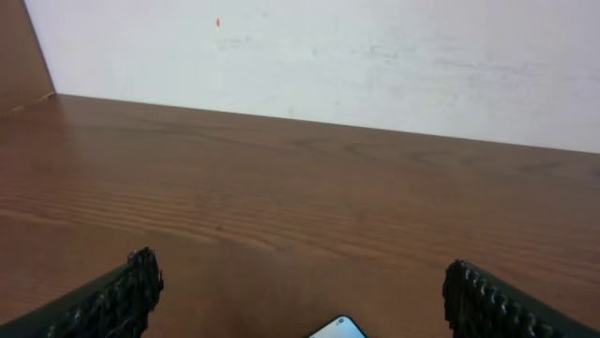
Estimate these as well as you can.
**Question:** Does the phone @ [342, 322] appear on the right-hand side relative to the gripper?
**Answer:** yes

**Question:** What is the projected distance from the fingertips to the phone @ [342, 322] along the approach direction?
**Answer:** 9.7 cm

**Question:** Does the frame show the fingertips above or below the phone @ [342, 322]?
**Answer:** above

